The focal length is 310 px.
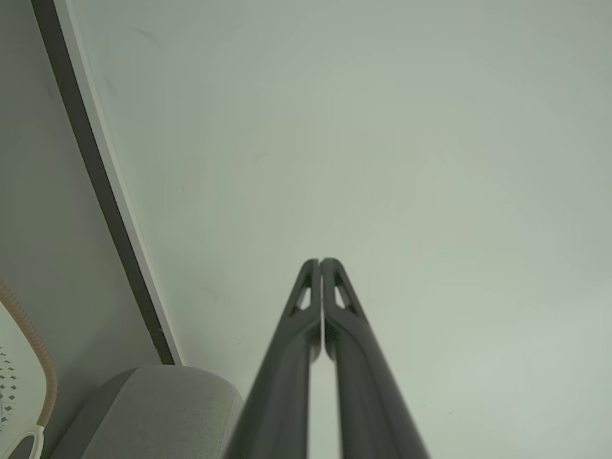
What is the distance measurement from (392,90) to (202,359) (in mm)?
892

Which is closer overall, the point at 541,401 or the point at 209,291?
the point at 209,291

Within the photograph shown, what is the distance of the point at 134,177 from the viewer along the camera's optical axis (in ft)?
2.202

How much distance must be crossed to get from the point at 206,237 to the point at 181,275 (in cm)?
14.1

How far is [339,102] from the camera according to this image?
1.892 feet

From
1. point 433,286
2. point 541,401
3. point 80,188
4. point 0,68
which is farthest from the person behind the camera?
point 541,401

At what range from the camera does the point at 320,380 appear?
2.818ft

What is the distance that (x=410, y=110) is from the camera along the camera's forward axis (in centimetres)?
57.3

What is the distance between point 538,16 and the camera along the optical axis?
1.588 ft

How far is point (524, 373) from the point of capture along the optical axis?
0.879 metres

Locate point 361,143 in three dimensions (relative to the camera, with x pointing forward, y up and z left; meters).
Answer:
(0.609, 0.168, -0.108)

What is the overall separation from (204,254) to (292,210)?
248mm

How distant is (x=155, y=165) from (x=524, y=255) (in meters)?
0.840

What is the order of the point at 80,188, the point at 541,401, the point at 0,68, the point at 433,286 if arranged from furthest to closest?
1. the point at 541,401
2. the point at 433,286
3. the point at 80,188
4. the point at 0,68

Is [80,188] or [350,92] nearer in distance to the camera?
[350,92]

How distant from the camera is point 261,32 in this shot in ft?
1.746

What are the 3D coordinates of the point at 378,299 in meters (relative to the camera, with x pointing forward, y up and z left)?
(0.791, -0.182, -0.188)

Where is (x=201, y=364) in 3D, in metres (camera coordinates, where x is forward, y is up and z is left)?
(0.956, -0.421, 0.324)

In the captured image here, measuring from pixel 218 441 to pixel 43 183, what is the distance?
0.558 m

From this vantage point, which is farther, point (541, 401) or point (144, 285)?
point (541, 401)

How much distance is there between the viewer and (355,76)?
1.820 feet

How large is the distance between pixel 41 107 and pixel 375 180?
629 mm

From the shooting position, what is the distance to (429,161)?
0.615 metres
